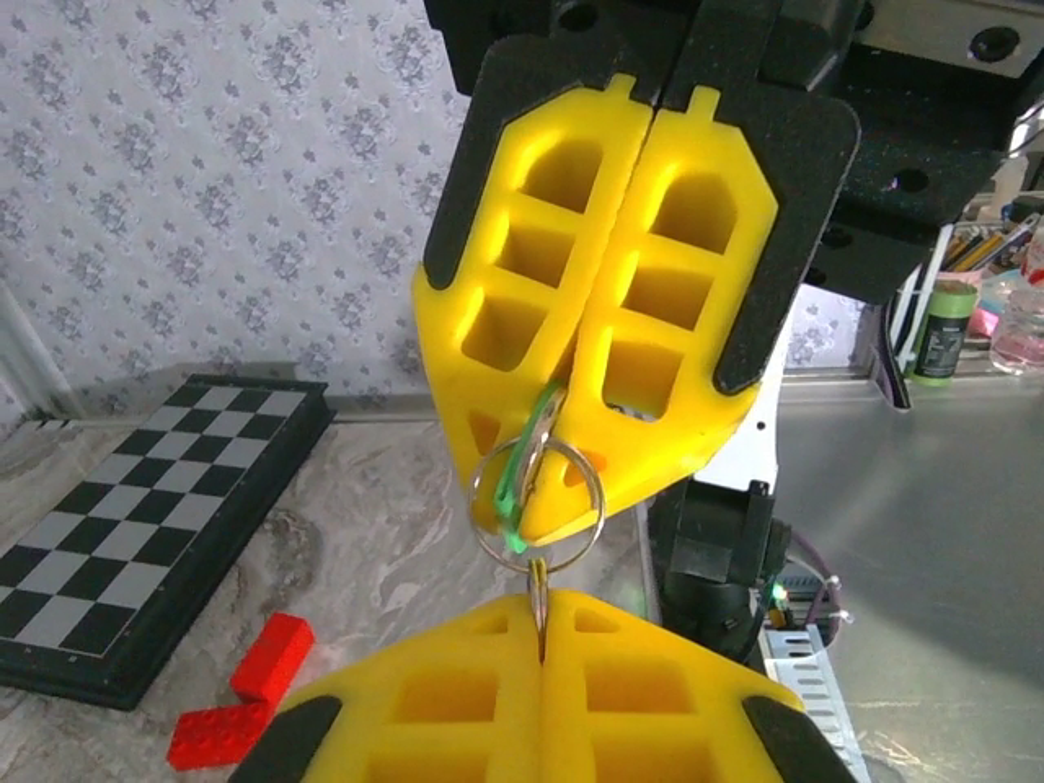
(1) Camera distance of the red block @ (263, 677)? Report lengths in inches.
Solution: 17.8 inches
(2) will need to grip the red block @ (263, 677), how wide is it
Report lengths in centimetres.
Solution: 3.6 centimetres
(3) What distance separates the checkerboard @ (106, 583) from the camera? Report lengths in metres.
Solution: 0.514 metres
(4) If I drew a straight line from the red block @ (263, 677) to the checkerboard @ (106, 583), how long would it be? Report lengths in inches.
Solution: 6.8 inches
